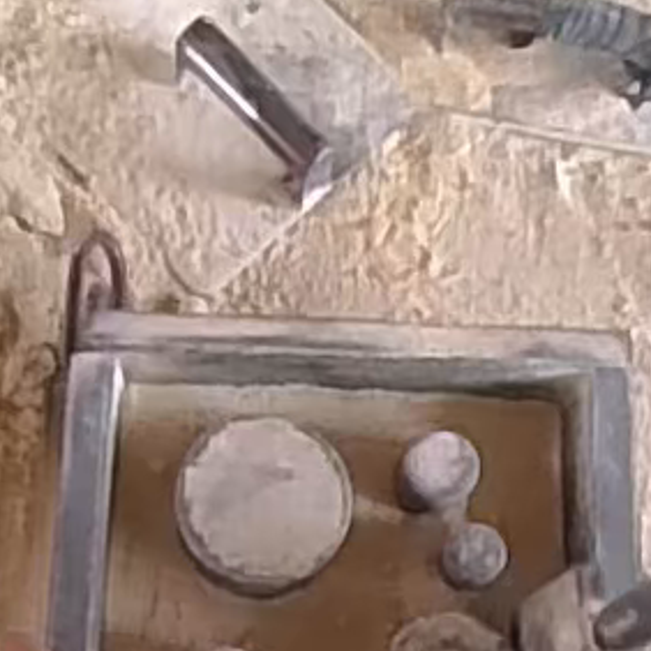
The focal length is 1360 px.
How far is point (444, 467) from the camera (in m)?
0.569
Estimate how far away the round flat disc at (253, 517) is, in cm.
59.8
